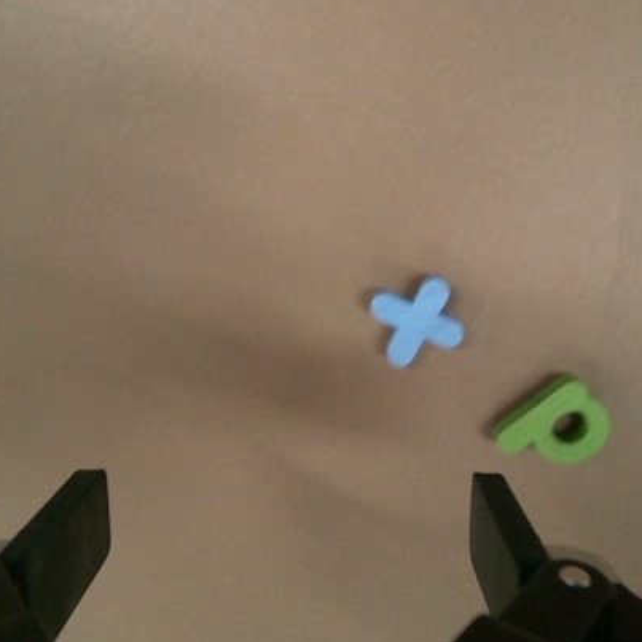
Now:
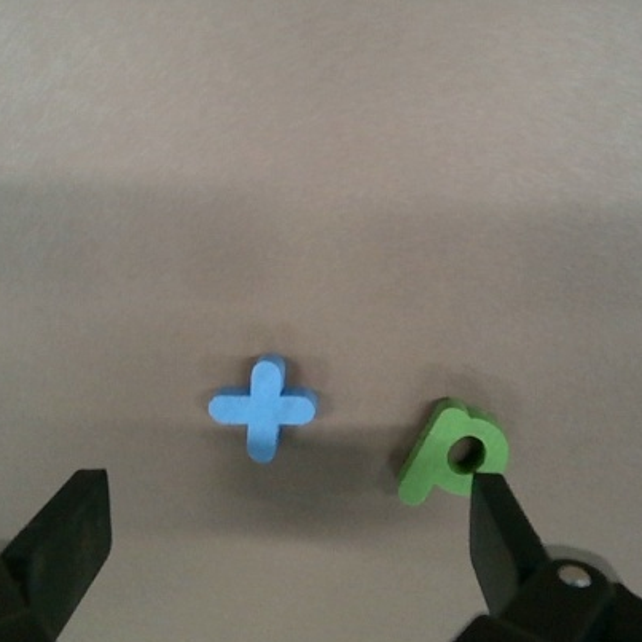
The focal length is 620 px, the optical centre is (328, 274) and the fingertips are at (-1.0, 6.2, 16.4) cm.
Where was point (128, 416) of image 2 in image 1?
[294, 284]
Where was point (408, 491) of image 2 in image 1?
[506, 440]
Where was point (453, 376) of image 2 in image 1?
[582, 356]
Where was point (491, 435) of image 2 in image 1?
[598, 418]
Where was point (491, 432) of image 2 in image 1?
[599, 415]
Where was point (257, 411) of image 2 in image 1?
[412, 320]
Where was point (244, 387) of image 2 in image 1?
[409, 296]
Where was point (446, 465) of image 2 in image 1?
[549, 430]
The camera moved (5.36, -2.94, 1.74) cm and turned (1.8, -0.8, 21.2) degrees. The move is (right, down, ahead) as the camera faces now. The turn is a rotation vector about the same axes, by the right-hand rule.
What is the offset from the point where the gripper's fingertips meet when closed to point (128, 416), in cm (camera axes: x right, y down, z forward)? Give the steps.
In image 1: (294, 284)
Lens distortion: small
Corrected for the turn = (294, 284) rotated by (-1.8, 0.8, -21.2) degrees = (312, 313)
Shift in x = 312 - 128 = 184 px
Pixels from centre = 312 - 328 = -16 px
Depth = (focal length * move right - pixels from centre * move ahead) / shift = (620 * 5.36 - (-16) * 1.74) / 184 = (3323.2 - (-27.84)) / 184 = 3351.04 / 184 = 18.2 cm
Right of the camera = (x - centre x) * depth / focal length = (128 - 328) * 18.2 / 620 = -5.9 cm
Down from the camera = (y - centre y) * depth / focal length = (416 - 274) * 18.2 / 620 = 4.2 cm
From the fingertips = (right, down, depth) - fingertips = (-5.9, 4.2, 18.2) - (-1.0, 6.2, 16.4) = (-4.9, -2.0, 1.8) cm
Between the fingers? no
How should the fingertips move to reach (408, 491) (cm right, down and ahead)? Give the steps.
In image 1: (506, 440)
Lens distortion: small
Corrected for the turn = (506, 440) rotated by (-1.8, 0.8, -21.2) degrees = (569, 383)
Shift in x = 569 - 408 = 161 px
Pixels from centre = 569 - 328 = 241 px
Depth = (focal length * move right - pixels from centre * move ahead) / shift = (620 * 5.36 - 241 * 1.74) / 161 = (3323.2 - 419.34) / 161 = 2903.86 / 161 = 18.0 cm
Right of the camera = (x - centre x) * depth / focal length = (408 - 328) * 18.0 / 620 = 2.3 cm
Down from the camera = (y - centre y) * depth / focal length = (491 - 274) * 18.0 / 620 = 6.3 cm
From the fingertips = (right, down, depth) - fingertips = (2.3, 6.3, 18.0) - (-1.0, 6.2, 16.4) = (3.3, 0.1, 1.6) cm
Between the fingers? no
